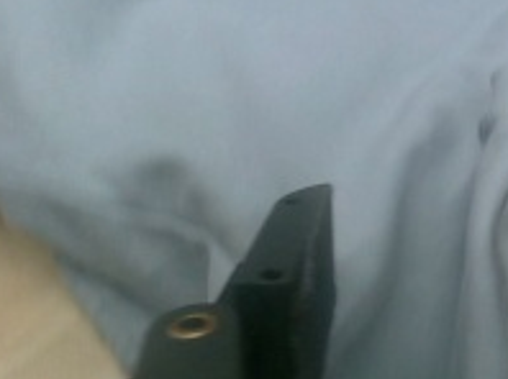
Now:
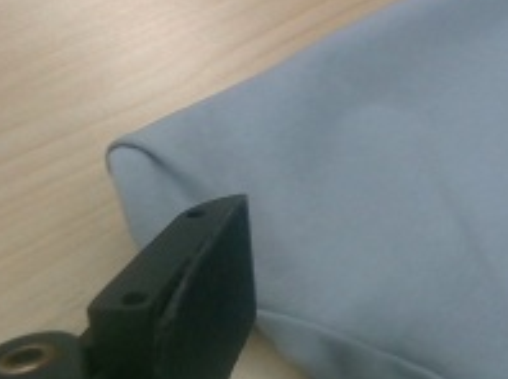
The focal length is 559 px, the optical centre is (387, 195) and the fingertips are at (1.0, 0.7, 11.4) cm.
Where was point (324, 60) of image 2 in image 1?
out of view
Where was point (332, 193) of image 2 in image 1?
[111, 73]
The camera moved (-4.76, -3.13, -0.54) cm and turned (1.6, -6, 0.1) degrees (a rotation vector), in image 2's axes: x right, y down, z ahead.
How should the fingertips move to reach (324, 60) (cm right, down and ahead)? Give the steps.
Match in image 1: out of view, so can't triangulate
Estimated depth ≈ 21.2 cm
Right of the camera = (x - centre x) * depth / focal length = (324 - 387) * 21.2 / 559 = -2.4 cm
Down from the camera = (y - centre y) * depth / focal length = (60 - 195) * 21.2 / 559 = -5.1 cm
From the fingertips = (right, down, depth) - fingertips = (-2.4, -5.1, 21.2) - (1.0, 0.7, 11.4) = (-3.4, -5.8, 9.8) cm
Between the fingers? no
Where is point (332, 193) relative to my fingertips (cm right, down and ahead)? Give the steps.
Match in image 1: (111, 73)
Lens distortion: small
With the camera's turn undone = (111, 73) rotated by (-1.6, 6, -0.1) degrees = (182, 95)
Disparity in x = 182 - 332 = -150 px
Pixels from centre = 182 - 387 = -205 px
Depth = (focal length * move right - pixels from centre * move ahead) / disparity = (559 * (-4.76) - (-205) * (-0.54)) / (-150) = (-2660.84 - 110.7) / (-150) = -2771.54 / (-150) = 18.5 cm
Right of the camera = (x - centre x) * depth / focal length = (332 - 387) * 18.5 / 559 = -1.8 cm
Down from the camera = (y - centre y) * depth / focal length = (193 - 195) * 18.5 / 559 = -0.1 cm
From the fingertips = (right, down, depth) - fingertips = (-1.8, -0.1, 18.5) - (1.0, 0.7, 11.4) = (-2.8, -0.8, 7.1) cm
Between the fingers? no
